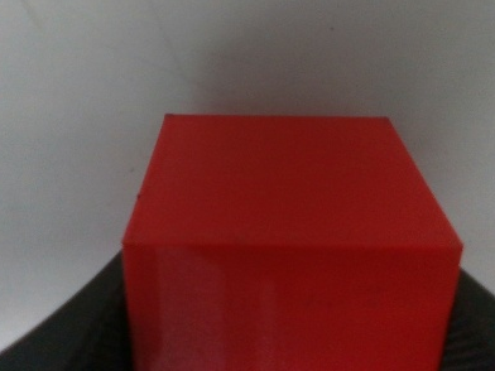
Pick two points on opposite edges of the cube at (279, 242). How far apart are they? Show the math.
Actual span ≈ 4.9 cm
Endpoints: (123, 242), (460, 242)
Span in pixels = 460 − 123 = 337 px
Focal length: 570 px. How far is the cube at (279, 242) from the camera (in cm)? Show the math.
Distance = focal length × actual span ÷ span in pixels = 570 × 4.9 ÷ 337 = 8.3 cm
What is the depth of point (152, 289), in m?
0.085
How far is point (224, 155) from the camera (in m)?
0.105
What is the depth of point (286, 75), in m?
0.127
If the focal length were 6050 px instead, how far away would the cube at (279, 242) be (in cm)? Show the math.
Distance = focal length × actual span ÷ span in pixels = 6050 × 4.9 ÷ 337 = 88.0 cm
